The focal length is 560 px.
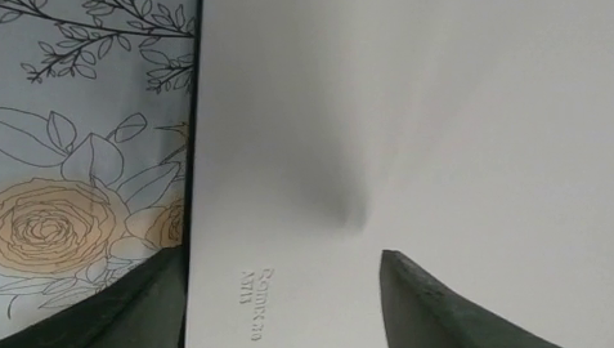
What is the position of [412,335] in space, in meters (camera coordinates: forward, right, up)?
(0.103, 0.020, -0.030)

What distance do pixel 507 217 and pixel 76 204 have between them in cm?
14.3

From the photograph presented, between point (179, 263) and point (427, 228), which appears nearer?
point (179, 263)

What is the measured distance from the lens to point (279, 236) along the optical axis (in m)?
0.161

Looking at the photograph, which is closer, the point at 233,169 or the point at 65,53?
the point at 65,53

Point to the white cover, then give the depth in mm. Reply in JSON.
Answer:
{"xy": [514, 68], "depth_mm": 159}

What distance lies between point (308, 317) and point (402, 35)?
0.098 m

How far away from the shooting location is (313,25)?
0.127 m

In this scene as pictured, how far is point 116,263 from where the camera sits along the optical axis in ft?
0.558

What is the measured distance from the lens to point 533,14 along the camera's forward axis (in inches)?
5.93

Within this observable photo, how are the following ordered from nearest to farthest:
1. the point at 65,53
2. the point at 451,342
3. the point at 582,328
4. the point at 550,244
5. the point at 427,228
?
the point at 451,342
the point at 65,53
the point at 427,228
the point at 550,244
the point at 582,328

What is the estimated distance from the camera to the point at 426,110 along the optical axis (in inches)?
6.11

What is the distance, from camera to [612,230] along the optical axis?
23.5 centimetres

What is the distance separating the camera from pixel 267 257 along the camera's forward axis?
163mm

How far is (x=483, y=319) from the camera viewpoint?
0.095m

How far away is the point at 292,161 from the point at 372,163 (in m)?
0.025

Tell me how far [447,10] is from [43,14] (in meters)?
0.093

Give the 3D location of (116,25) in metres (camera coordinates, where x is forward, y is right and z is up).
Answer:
(0.118, -0.041, 0.032)
